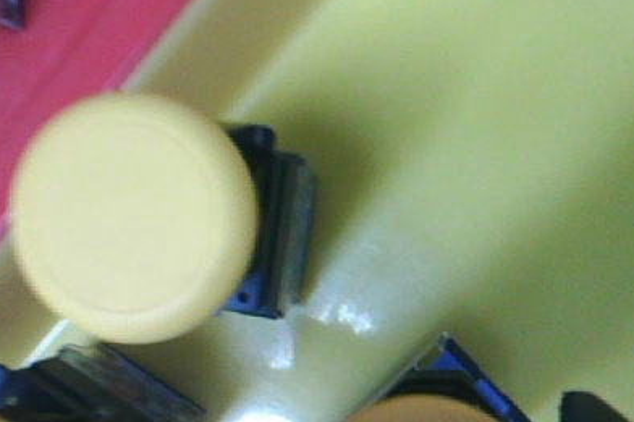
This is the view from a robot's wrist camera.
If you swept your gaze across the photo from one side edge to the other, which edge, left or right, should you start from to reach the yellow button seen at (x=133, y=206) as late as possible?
Right.
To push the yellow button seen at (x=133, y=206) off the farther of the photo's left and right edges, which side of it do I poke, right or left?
Left.
